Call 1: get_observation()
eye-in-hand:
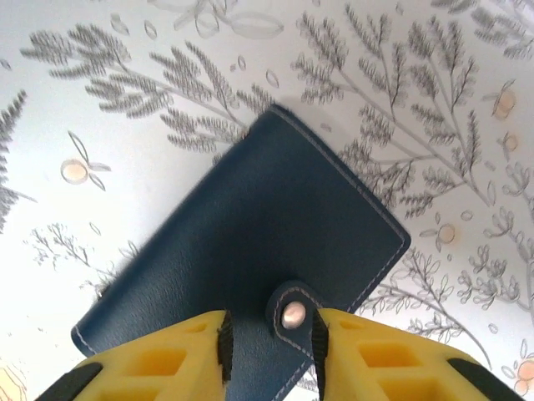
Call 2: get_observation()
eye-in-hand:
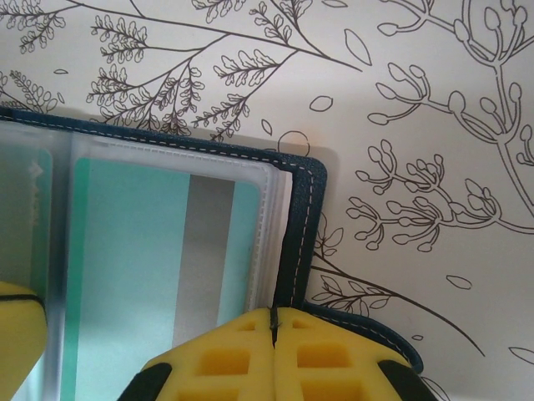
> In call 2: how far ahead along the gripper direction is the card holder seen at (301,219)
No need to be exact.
9 mm
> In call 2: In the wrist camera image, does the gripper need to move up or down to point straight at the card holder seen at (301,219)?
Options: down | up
up
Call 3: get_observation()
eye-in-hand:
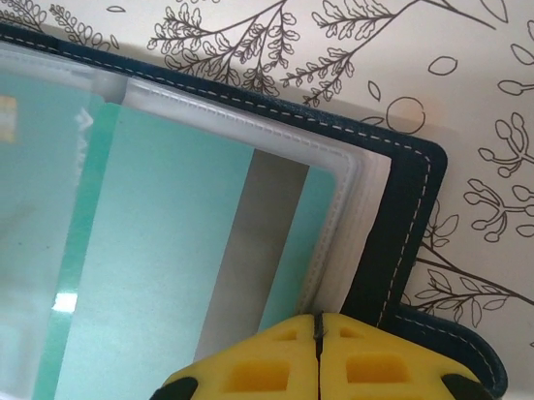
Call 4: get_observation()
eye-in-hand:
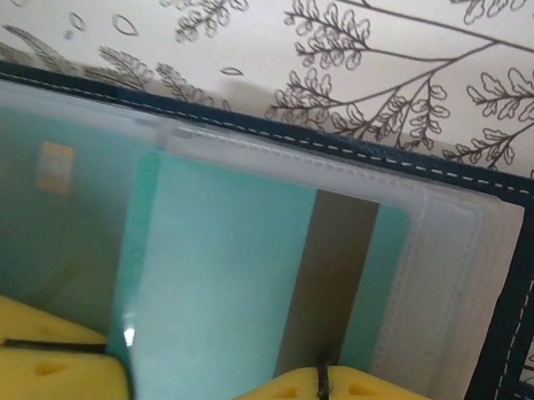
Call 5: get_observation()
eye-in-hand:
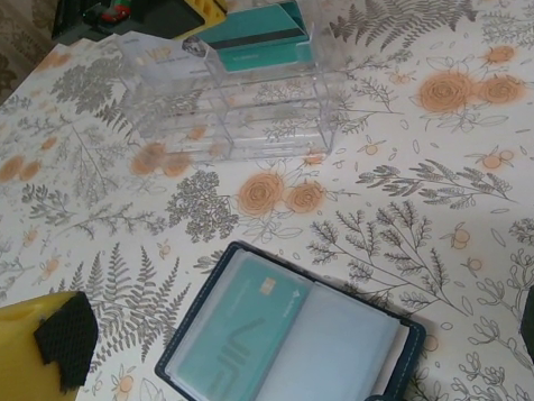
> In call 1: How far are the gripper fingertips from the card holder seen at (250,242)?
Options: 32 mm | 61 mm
32 mm
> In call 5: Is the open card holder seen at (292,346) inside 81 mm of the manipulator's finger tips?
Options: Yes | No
No
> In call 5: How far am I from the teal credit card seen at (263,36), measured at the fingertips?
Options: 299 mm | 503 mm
299 mm
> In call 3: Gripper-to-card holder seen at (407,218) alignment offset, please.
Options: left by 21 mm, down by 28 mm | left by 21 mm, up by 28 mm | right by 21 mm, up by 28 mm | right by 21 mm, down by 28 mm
right by 21 mm, up by 28 mm
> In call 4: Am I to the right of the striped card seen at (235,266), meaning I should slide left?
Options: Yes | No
Yes
